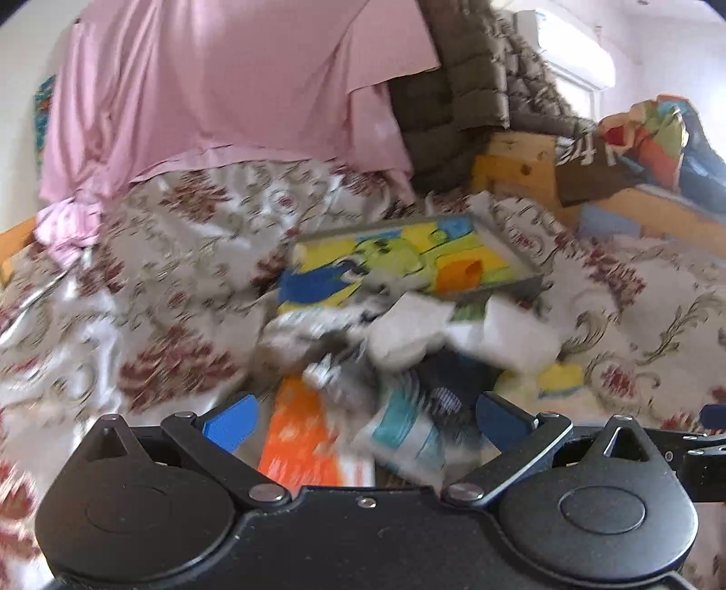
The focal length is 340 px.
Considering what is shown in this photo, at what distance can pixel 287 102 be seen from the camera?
88.3 centimetres

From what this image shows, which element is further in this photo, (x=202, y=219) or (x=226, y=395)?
(x=202, y=219)

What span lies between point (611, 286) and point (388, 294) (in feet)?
0.983

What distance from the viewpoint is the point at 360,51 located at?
0.724 metres

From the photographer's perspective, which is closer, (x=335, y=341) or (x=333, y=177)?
(x=335, y=341)

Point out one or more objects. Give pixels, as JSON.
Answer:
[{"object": "tray", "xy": [463, 256]}]

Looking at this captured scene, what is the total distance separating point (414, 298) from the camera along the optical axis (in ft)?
1.069

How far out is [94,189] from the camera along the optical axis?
64.4 cm

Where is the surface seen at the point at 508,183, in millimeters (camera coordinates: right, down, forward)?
(319, -293, 681)

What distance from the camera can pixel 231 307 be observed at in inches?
18.93

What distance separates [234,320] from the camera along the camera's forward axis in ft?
1.458

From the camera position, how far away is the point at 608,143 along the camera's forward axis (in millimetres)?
433

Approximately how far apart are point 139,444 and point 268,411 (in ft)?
0.742

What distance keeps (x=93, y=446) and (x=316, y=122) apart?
107.9 cm

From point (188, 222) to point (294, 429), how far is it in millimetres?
498

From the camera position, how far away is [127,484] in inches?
2.03

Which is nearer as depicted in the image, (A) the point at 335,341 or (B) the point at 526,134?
(A) the point at 335,341

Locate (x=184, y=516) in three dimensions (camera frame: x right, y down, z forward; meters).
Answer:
(-0.033, 0.037, 0.047)
